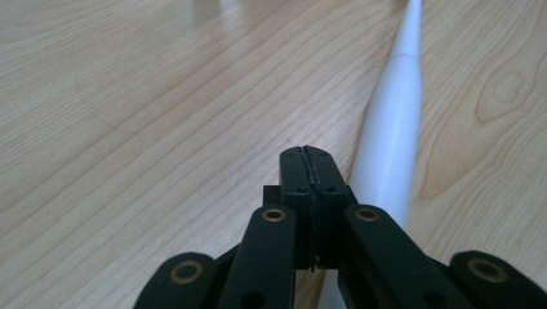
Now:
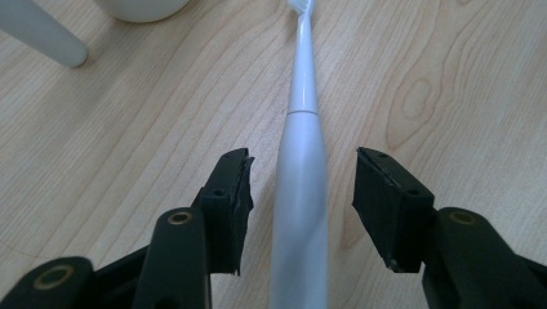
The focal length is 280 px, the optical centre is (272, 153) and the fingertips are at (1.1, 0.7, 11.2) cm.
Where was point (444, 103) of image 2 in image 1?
[536, 96]
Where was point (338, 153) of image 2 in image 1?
[428, 112]
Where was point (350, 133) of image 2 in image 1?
[441, 99]
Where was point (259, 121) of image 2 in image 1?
[356, 69]
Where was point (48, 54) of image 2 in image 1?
out of view
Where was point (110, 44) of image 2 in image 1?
out of view
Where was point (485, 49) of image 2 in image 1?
out of view
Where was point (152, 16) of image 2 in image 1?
out of view
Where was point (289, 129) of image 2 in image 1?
[392, 69]
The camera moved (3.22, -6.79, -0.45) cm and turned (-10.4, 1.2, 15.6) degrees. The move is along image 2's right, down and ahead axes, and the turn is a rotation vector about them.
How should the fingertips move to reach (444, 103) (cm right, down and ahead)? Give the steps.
Same point in image 1: (536, 96)
Lens distortion: small
With the camera's turn undone = (536, 96) rotated by (10.4, -1.2, -15.6) degrees = (512, -32)
Parallax in y = -32 - 103 = -135 px
Pixels from centre = -32 - 153 = -185 px
Depth = (focal length * move down - pixels from centre * move ahead) / parallax = (280 * (-6.79) - (-185) * (-0.45)) / (-135) = (-1901.2 - 83.25) / (-135) = -1984.45 / (-135) = 14.7 cm
Right of the camera = (x - centre x) * depth / focal length = (444 - 272) * 14.7 / 280 = 9.0 cm
Down from the camera = (y - centre y) * depth / focal length = (103 - 153) * 14.7 / 280 = -2.6 cm
Offset = (right, down, depth) - fingertips = (9.0, -2.6, 14.7) - (1.1, 0.7, 11.2) = (7.9, -3.3, 3.5) cm
Between the fingers? no
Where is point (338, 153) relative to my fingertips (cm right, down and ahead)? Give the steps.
Same point in image 1: (428, 112)
Lens distortion: small
With the camera's turn undone = (428, 112) rotated by (10.4, -1.2, -15.6) degrees = (405, 17)
Parallax in y = 17 - 153 = -136 px
Pixels from centre = 17 - 153 = -136 px
Depth = (focal length * move down - pixels from centre * move ahead) / parallax = (280 * (-6.79) - (-136) * (-0.45)) / (-136) = (-1901.2 - 61.2) / (-136) = -1962.4 / (-136) = 14.4 cm
Right of the camera = (x - centre x) * depth / focal length = (338 - 272) * 14.4 / 280 = 3.4 cm
Down from the camera = (y - centre y) * depth / focal length = (153 - 153) * 14.4 / 280 = 0.0 cm
Offset = (right, down, depth) - fingertips = (3.4, 0.0, 14.4) - (1.1, 0.7, 11.2) = (2.3, -0.7, 3.2) cm
Between the fingers? no
